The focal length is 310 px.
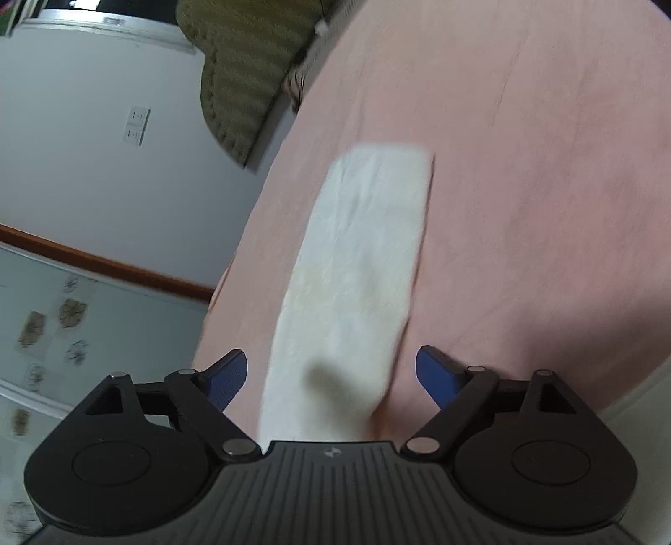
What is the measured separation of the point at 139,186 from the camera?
128.1cm

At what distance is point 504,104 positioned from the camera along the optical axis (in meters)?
0.12

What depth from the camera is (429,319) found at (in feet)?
0.45

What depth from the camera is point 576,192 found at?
82 millimetres

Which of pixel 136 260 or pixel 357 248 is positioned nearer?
pixel 357 248

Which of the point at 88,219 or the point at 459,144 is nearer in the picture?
the point at 459,144

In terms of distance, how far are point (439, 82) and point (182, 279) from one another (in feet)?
5.89

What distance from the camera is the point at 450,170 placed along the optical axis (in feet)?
0.48

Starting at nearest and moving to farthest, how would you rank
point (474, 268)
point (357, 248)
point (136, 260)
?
point (474, 268), point (357, 248), point (136, 260)

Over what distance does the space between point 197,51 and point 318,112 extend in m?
1.11

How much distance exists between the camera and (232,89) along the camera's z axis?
1.07m

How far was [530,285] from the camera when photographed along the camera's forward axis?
0.314 ft

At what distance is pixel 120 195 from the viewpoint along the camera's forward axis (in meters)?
1.27

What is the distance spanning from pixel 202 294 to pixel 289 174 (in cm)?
150.6

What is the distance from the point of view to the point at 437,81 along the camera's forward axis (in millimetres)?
164

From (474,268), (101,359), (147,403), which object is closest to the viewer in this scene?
(147,403)

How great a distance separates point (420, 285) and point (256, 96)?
1297mm

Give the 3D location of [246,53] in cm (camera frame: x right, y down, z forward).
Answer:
(-35.0, -93.1, 98.0)

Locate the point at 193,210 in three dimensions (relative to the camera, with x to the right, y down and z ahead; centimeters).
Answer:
(-70.2, -37.1, 144.3)

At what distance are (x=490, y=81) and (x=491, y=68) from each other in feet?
0.04

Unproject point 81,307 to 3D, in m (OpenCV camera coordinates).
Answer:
(-1.241, 0.115, 1.172)

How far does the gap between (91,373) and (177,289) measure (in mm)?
750

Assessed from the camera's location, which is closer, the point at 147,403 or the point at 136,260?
the point at 147,403
